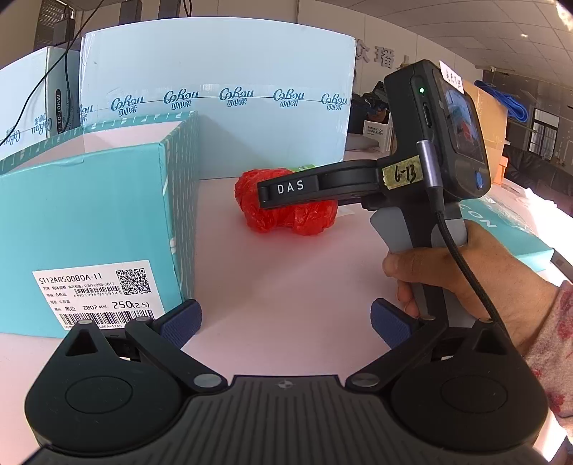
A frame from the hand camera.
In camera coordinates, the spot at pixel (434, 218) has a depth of 13cm.
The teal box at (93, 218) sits 10cm from the camera.
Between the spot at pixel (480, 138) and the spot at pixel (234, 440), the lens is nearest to the spot at pixel (234, 440).
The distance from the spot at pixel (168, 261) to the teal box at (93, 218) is 4cm.
